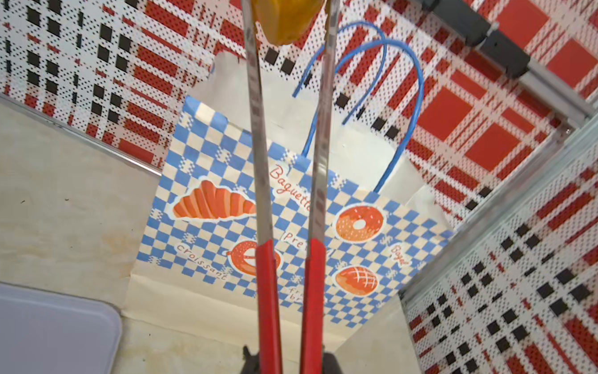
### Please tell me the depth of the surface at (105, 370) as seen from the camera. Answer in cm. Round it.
It's about 29 centimeters away.

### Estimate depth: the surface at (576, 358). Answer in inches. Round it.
I'd say 16 inches.

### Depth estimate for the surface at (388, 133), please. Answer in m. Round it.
Somewhere near 0.56 meters.

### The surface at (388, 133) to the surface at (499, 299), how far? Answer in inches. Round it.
Close to 13 inches.

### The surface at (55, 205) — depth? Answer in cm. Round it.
Close to 41 centimeters.

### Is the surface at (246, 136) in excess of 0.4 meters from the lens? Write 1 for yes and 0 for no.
0

